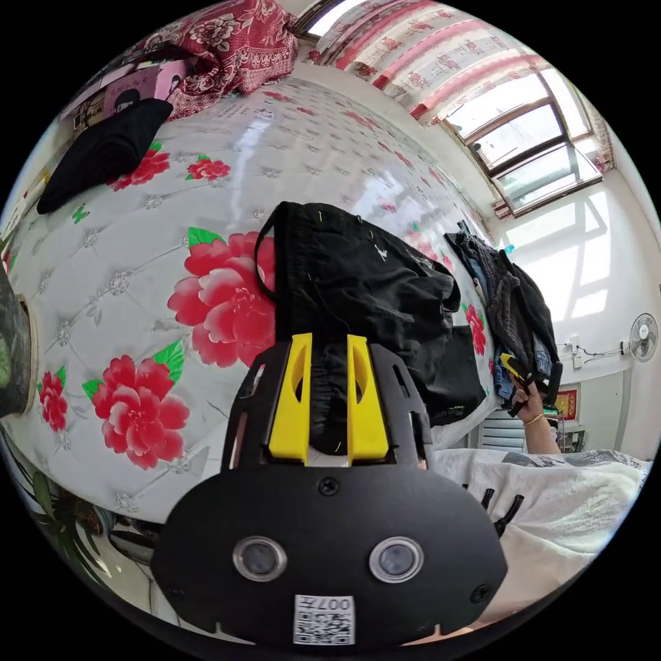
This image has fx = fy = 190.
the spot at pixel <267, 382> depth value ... 8.4 cm
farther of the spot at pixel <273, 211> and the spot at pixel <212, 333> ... the spot at pixel <273, 211>
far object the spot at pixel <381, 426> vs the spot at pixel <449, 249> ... the spot at pixel <449, 249>
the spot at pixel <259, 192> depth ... 27.0 cm
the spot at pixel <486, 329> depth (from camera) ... 68.0 cm
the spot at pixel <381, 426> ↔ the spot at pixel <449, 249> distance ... 84.6 cm
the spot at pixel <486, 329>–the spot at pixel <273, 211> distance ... 87.8 cm
